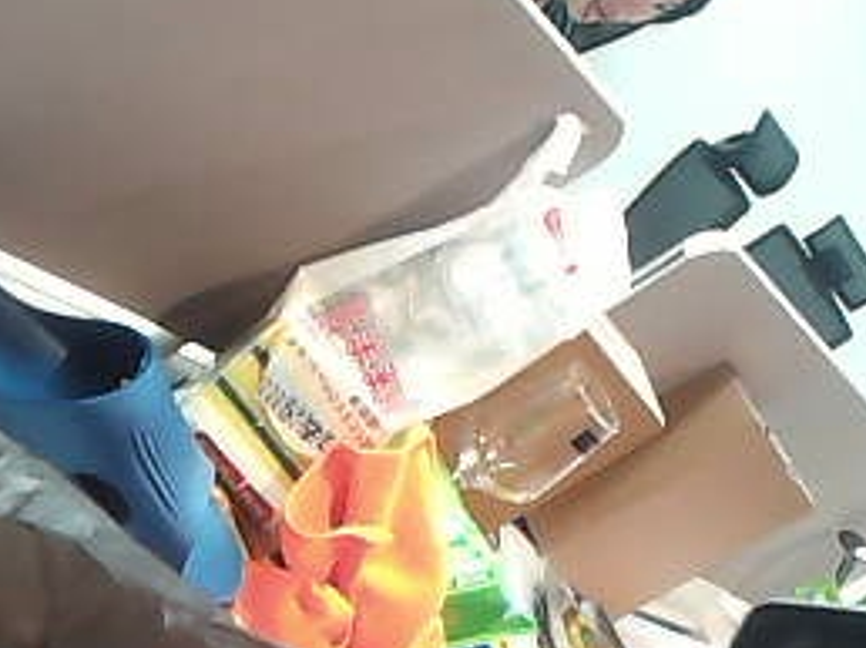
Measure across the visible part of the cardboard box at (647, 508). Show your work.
Real span ≈ 23.2 cm
Edges: (554, 565), (770, 435)
Span in pixels = √((770 - 554)² + (565 - 435)²) = 252 px
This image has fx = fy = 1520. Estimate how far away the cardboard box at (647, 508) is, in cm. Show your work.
Distance = focal length · real span / span in pixels = 1520 · 23.2 / 252 = 139.9 cm
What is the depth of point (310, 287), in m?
0.960
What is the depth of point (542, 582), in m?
1.351
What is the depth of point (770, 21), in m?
5.565
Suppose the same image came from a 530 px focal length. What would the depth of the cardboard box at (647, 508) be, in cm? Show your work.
Distance = focal length · real span / span in pixels = 530 · 23.2 / 252 = 48.8 cm
